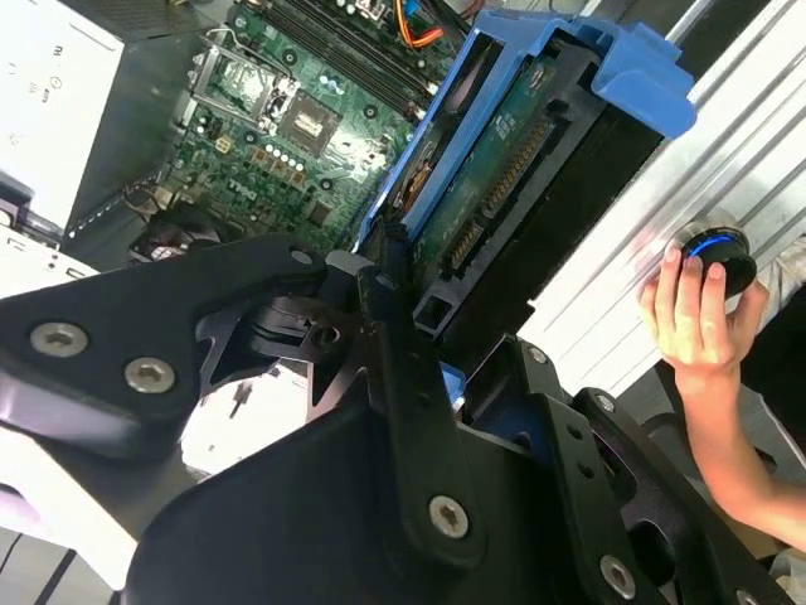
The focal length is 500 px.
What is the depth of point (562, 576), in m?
0.068
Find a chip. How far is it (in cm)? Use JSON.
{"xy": [309, 125], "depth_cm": 41.7}
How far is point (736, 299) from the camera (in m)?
0.472
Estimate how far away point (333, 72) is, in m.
0.396
